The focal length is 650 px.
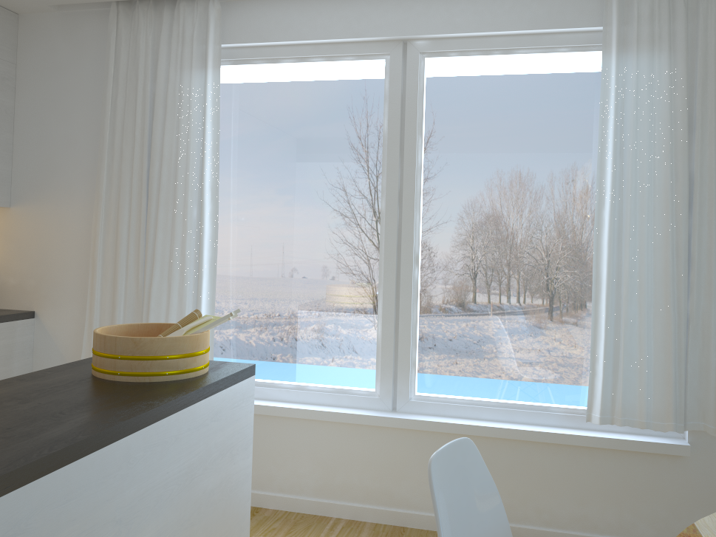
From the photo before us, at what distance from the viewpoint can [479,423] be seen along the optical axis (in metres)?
3.22

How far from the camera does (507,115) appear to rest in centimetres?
325

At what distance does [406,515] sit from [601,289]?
4.81 ft

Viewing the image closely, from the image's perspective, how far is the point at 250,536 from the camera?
3169 mm

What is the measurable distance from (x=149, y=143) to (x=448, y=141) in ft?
5.34

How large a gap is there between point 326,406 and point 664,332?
167 centimetres

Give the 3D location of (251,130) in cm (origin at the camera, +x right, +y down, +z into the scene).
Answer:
(-59, -76, 357)

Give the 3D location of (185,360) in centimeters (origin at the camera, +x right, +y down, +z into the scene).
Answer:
(-55, 29, 210)

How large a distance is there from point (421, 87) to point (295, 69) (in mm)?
710

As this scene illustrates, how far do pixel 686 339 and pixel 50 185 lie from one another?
3450 mm

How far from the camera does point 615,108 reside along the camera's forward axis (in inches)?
117

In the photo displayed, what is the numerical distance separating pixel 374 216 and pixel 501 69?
3.23 feet

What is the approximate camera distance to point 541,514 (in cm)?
318

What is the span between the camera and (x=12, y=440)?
4.69 feet

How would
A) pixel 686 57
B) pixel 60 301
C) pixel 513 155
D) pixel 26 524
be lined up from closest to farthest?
pixel 26 524 → pixel 686 57 → pixel 513 155 → pixel 60 301

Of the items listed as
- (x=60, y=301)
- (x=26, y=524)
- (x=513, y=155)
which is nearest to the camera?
(x=26, y=524)

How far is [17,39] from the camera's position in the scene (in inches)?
150

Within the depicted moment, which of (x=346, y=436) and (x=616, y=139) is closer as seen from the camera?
(x=616, y=139)

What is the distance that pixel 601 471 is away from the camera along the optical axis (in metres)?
3.11

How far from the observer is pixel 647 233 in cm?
294

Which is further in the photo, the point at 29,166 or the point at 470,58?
the point at 29,166

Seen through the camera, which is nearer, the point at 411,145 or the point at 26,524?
the point at 26,524

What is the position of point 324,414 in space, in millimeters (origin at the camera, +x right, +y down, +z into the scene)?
(-169, 737, 3369)
